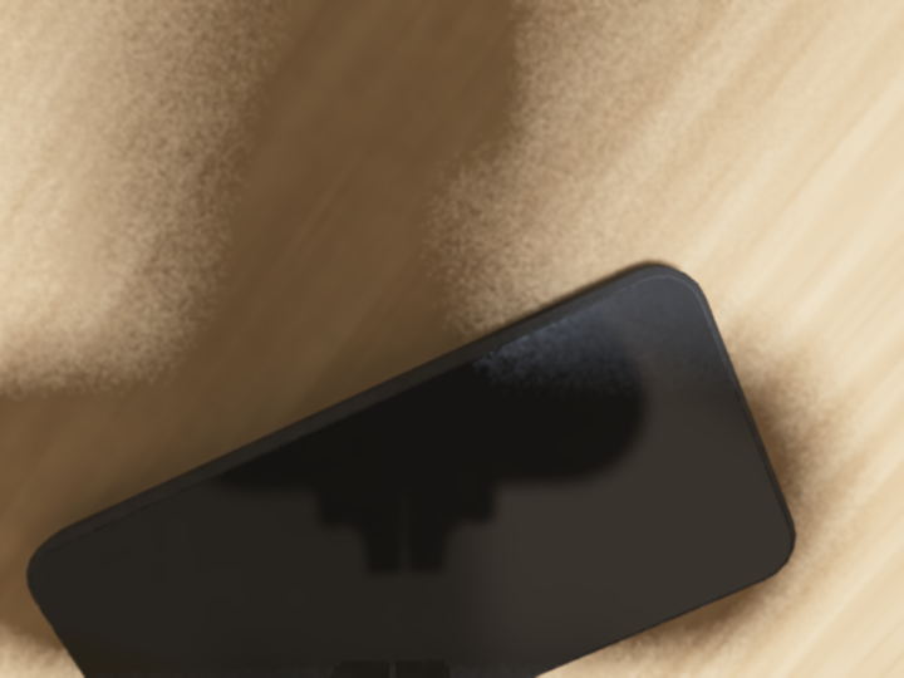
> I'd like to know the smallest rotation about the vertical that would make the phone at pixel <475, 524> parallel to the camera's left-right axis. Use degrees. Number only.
25
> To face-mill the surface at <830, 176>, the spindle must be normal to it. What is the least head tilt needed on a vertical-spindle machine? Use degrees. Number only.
0
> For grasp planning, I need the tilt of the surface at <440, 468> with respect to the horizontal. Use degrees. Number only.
0
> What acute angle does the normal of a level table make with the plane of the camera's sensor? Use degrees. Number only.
78
